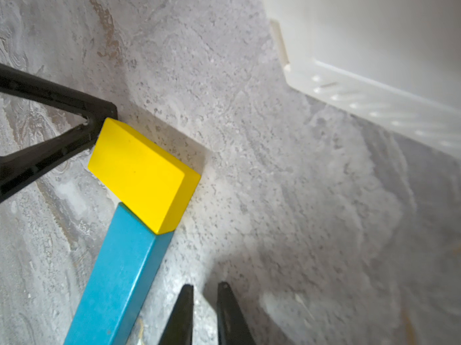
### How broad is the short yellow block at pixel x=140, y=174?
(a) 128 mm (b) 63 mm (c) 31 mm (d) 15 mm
c

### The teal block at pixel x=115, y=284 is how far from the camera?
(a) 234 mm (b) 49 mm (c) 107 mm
c

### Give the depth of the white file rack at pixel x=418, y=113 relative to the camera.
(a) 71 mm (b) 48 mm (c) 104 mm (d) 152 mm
a

